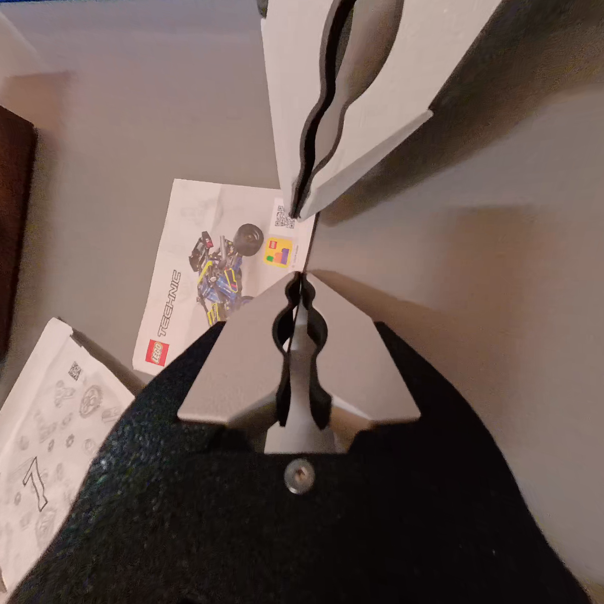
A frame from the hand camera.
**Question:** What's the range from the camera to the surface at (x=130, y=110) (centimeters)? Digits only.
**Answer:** 18.8

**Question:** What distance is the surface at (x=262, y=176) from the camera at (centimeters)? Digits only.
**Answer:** 16.2

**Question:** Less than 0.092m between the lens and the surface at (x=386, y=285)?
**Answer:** Nope.

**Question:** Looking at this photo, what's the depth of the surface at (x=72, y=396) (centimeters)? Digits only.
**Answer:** 18.0

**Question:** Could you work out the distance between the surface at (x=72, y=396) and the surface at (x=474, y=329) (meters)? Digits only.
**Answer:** 0.262

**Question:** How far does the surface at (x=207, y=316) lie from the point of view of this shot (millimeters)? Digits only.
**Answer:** 168

